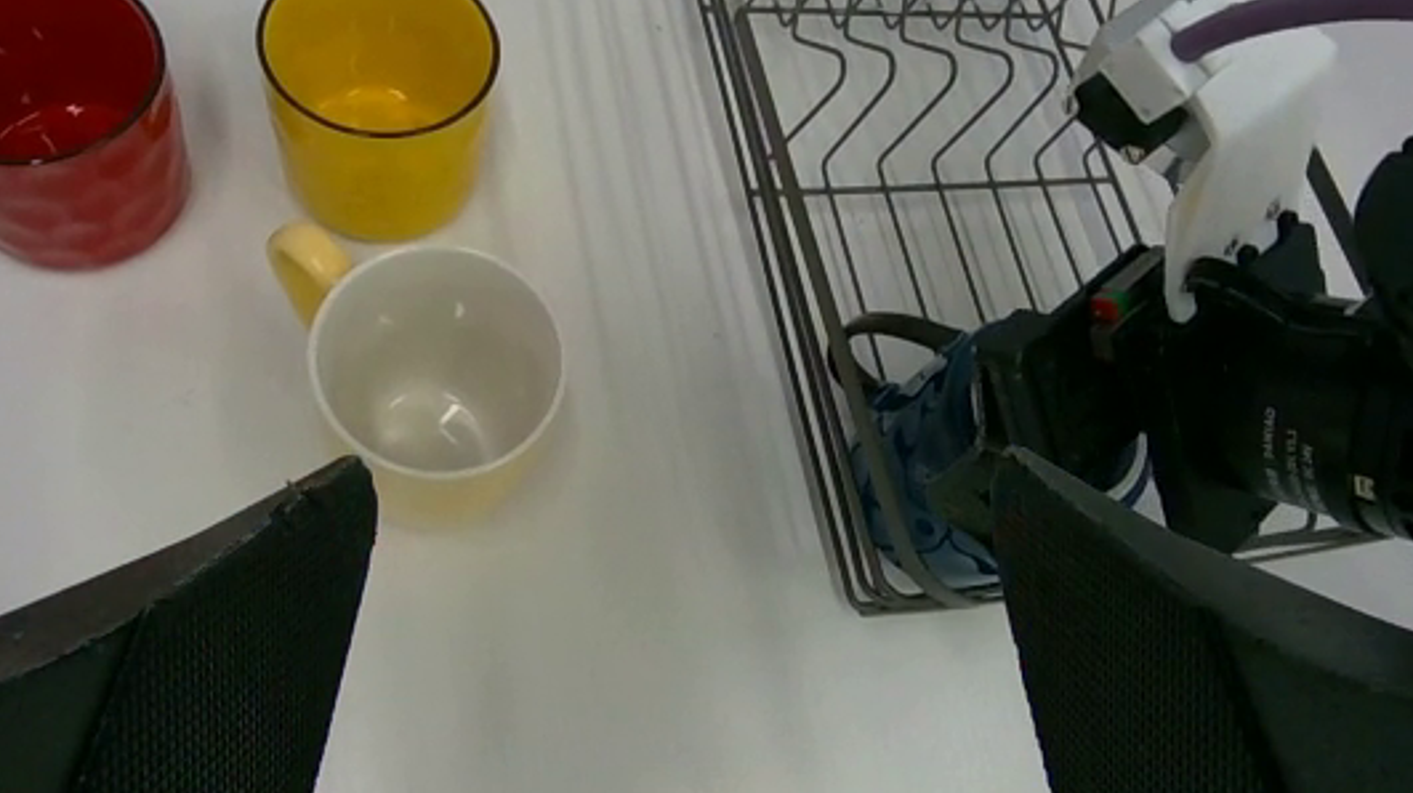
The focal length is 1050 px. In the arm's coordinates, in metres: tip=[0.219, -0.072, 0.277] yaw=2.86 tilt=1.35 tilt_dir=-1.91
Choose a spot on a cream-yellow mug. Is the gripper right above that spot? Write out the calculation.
Cream-yellow mug: at (437, 352)
Where the gripper would land: (503, 717)
Error right in the picture ≈ -0.037 m
Error up in the picture ≈ 0.124 m
Picture right, in the arm's axes = (cos(yaw), sin(yaw)) = (cos(2.86), sin(2.86)) = (-0.961, 0.278)
Picture up, in the arm's axes = (-sin(yaw), cos(yaw)) = (-0.278, -0.961)
Move = error right × picture right + error up × picture up = -0.037 × (-0.961, 0.278) + 0.124 × (-0.278, -0.961) = (0.001, -0.129) m
Goal = tip + move = (0.219, -0.072) + (0.001, -0.129) = (0.220, -0.201) m
Length of the move = √(0.001² + (-0.129)²) = 0.129 m
Lined up (within 0.02 m)? 0.129 ≥ 0.02, so no
